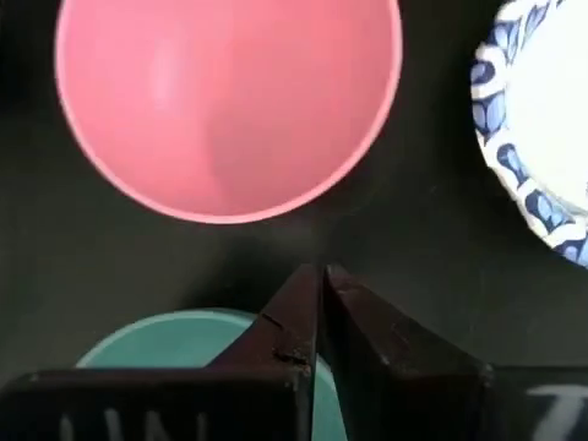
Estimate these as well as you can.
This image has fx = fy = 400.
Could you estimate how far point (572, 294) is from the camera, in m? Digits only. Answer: 0.227
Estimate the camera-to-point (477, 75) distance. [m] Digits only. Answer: 0.186
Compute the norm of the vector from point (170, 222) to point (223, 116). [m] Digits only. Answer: 0.071
